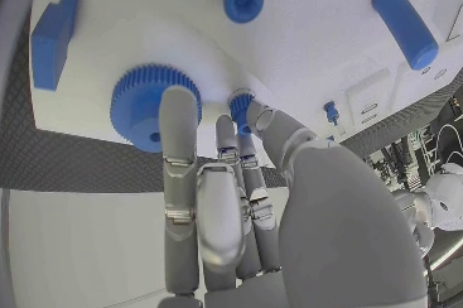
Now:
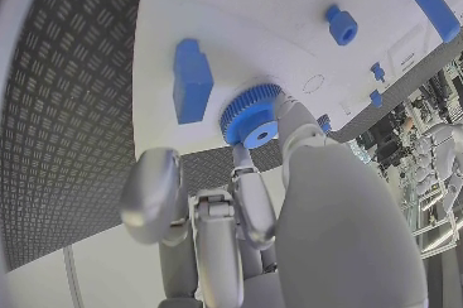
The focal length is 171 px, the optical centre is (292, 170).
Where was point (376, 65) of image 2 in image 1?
[330, 103]
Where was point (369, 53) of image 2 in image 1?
[320, 83]
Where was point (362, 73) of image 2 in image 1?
[313, 110]
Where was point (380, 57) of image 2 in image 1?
[336, 95]
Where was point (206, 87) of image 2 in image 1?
moved
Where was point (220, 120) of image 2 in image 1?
[119, 109]
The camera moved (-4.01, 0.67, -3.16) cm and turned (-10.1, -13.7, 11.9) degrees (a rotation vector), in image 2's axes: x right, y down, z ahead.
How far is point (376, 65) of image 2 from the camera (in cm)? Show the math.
Match in image 1: (330, 103)
Lens distortion: too large to triangulate
Depth ≈ 18.6 cm
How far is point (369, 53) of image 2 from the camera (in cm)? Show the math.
Match in image 1: (320, 83)
Lens distortion: too large to triangulate
Depth ≈ 15.7 cm
